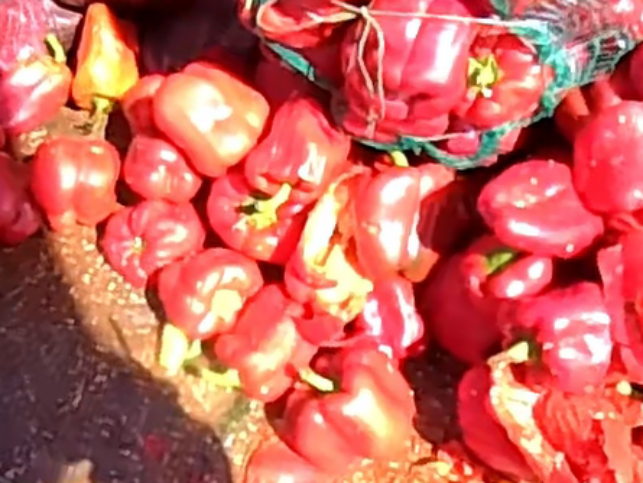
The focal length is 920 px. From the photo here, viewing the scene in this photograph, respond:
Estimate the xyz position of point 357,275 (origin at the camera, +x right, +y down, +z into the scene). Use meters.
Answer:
(0.032, 0.030, 0.828)

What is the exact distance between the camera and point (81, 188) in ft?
2.958

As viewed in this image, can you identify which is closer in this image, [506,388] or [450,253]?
[506,388]

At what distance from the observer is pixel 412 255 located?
79.9cm

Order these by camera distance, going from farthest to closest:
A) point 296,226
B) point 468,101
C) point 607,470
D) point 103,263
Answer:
1. point 103,263
2. point 296,226
3. point 468,101
4. point 607,470

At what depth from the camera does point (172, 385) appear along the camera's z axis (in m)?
0.844

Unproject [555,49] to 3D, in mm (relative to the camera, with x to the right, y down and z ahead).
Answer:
(177, -145, 705)

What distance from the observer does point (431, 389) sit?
834 mm

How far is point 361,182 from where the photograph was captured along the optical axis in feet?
2.641

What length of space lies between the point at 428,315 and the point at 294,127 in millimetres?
207

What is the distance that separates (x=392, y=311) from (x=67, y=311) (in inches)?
12.64

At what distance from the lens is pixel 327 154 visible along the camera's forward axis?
79.4cm

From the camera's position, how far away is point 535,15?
0.681m

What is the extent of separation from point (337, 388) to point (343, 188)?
0.605ft

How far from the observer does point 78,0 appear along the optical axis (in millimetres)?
1034

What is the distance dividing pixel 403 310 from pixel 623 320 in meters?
0.200

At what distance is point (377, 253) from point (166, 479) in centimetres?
26.2

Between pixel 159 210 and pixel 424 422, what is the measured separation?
1.023 ft

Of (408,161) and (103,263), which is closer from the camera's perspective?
(408,161)

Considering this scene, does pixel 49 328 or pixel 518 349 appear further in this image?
pixel 49 328

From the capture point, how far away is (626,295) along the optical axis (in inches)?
26.30

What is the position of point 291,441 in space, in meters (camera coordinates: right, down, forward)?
(-0.026, 0.165, 0.772)

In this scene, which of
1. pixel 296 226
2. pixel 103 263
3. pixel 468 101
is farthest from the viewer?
pixel 103 263
